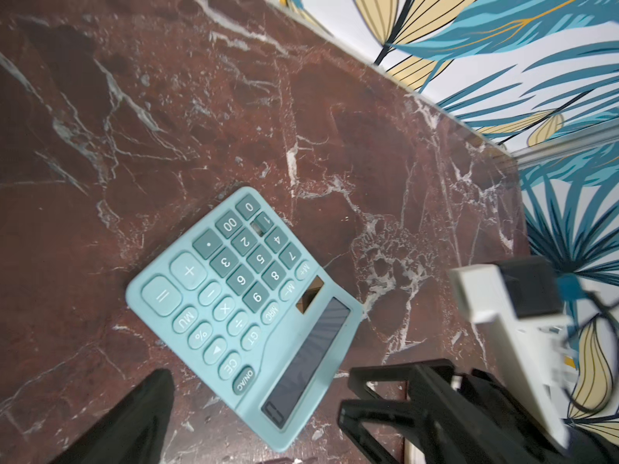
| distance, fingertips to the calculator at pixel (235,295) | 10.8cm |
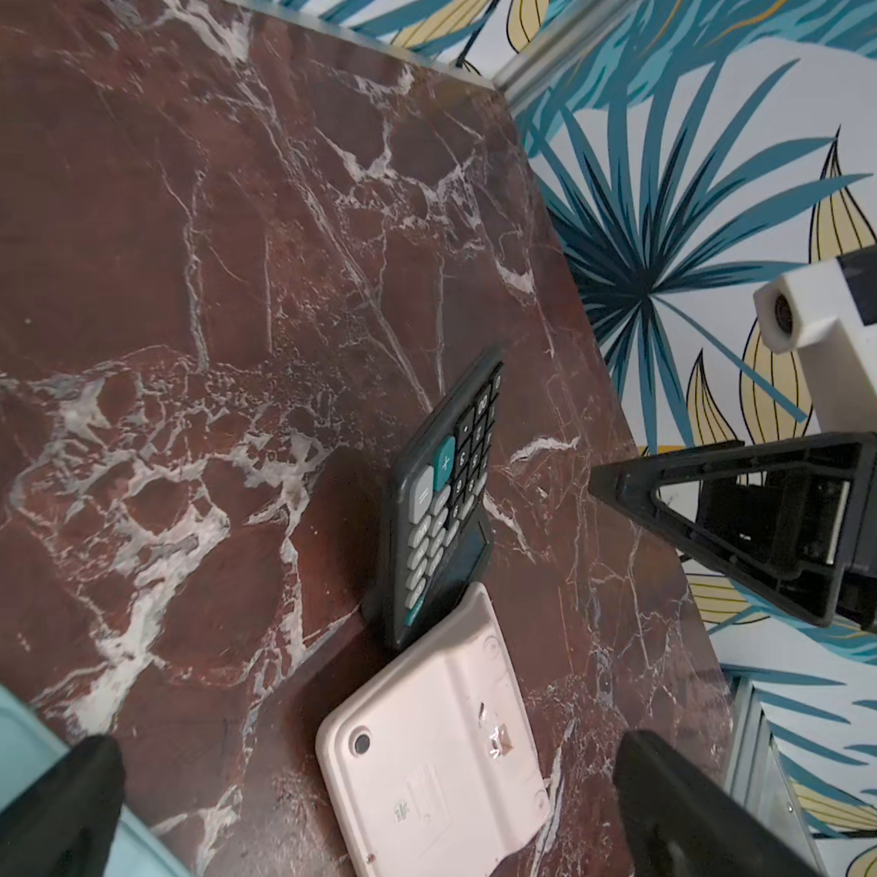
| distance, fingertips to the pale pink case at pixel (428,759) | 18.2cm |
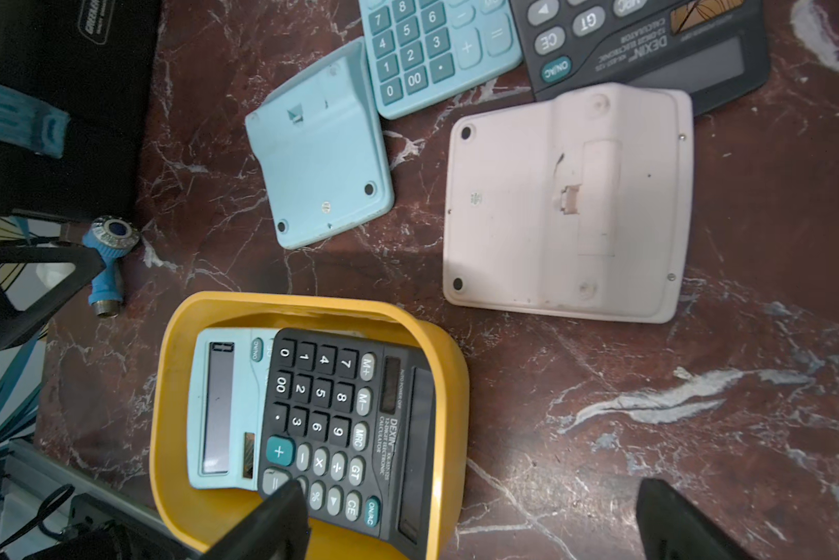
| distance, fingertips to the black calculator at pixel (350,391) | 16.2cm |
